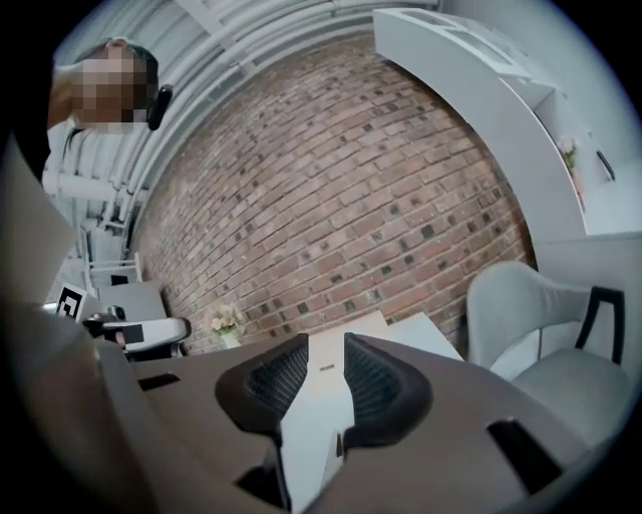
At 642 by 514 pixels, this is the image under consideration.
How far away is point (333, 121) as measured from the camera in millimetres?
546

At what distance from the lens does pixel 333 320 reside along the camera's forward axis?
1.861 ft

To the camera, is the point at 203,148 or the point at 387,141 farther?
the point at 203,148

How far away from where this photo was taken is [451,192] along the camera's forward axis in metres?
0.443

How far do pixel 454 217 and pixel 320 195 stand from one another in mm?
519

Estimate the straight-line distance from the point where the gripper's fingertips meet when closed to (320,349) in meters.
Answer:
0.388

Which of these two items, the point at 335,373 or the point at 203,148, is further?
the point at 203,148

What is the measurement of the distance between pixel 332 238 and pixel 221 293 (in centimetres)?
67.1

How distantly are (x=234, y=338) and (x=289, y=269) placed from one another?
389mm

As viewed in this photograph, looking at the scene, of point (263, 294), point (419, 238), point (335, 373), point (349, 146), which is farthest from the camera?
point (263, 294)

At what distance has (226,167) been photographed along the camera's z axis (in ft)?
2.313

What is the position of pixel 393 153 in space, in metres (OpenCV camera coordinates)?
(0.275, -0.408, 0.493)

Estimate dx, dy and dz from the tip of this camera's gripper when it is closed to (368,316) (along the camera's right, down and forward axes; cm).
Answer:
(16.3, 15.2, 38.5)

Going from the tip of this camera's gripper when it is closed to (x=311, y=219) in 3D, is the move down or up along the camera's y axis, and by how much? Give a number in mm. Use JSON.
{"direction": "up", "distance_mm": 202}

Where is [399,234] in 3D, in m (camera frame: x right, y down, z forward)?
(0.270, -0.081, 0.499)

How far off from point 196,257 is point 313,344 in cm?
87.2

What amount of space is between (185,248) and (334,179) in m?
1.050

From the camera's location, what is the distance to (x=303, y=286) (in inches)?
23.46

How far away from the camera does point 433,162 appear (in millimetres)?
455

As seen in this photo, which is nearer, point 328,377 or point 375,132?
point 328,377

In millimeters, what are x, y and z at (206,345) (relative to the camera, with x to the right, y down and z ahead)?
(-806, 608, 799)

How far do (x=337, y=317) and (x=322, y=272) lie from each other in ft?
0.609

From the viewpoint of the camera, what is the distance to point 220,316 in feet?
1.661

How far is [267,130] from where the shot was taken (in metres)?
0.633

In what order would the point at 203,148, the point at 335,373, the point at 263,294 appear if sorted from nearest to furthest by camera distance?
1. the point at 335,373
2. the point at 263,294
3. the point at 203,148

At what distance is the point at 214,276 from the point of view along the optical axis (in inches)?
29.01

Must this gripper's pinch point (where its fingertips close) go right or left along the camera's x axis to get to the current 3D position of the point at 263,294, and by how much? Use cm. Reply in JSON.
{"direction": "left", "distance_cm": 26.5}
